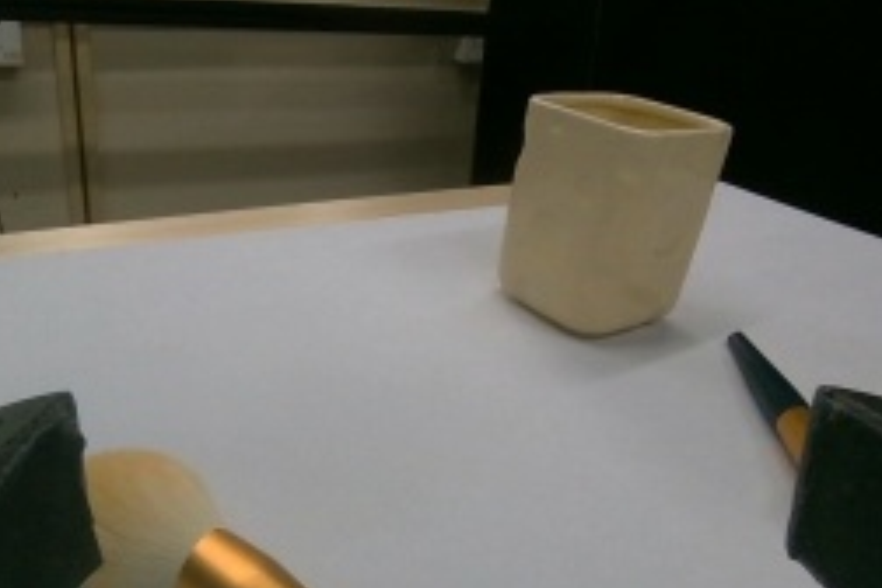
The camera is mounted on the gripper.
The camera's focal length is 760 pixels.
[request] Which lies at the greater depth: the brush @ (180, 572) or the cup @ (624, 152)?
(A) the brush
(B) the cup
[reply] B
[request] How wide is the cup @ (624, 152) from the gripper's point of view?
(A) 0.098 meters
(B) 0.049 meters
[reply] A
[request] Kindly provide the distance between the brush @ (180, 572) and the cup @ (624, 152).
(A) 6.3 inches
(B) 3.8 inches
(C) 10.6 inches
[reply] C
